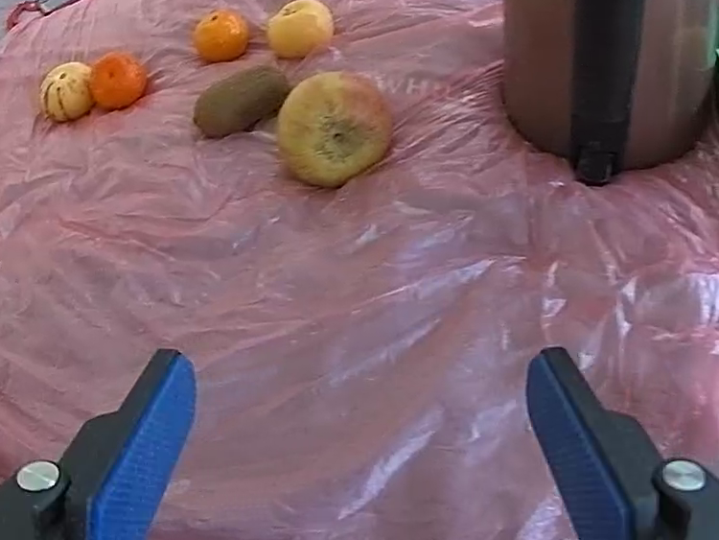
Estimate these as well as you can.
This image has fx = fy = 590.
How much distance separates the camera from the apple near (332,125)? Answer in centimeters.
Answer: It's roughly 33.9 cm from the lens.
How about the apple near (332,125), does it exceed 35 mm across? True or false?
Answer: true
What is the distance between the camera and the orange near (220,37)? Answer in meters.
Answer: About 0.457 m from the camera.
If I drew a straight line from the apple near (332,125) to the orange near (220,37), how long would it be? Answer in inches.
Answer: Looks like 6.9 in.
